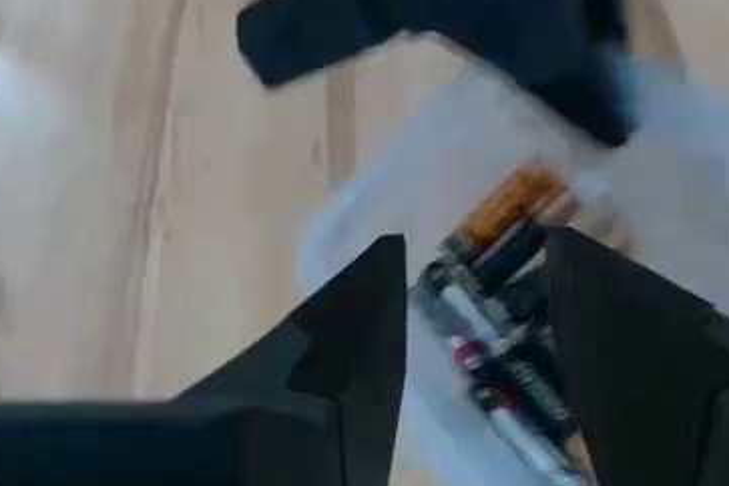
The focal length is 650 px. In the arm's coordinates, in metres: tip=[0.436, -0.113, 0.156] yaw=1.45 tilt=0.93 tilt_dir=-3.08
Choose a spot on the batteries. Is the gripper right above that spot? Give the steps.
Batteries: at (505, 322)
Spot straight below the gripper: (536, 409)
Error right in the picture ~ -0.007 m
Error up in the picture ~ 0.028 m
Picture right, in the arm's axes = (cos(yaw), sin(yaw)) = (cos(1.45), sin(1.45)) = (0.121, 0.993)
Picture up, in the arm's axes = (-sin(yaw), cos(yaw)) = (-0.993, 0.121)
Move = error right * picture right + error up * picture up = -0.007 * (0.121, 0.993) + 0.028 * (-0.993, 0.121) = (-0.029, -0.004) m
New position = tip + move = (0.436, -0.113) + (-0.029, -0.004) = (0.407, -0.117) m
Distance to move = sqrt((-0.029)**2 + (-0.004)**2) = 0.029 m
Lined up (within 0.02 m)? 0.029 >= 0.02, so no
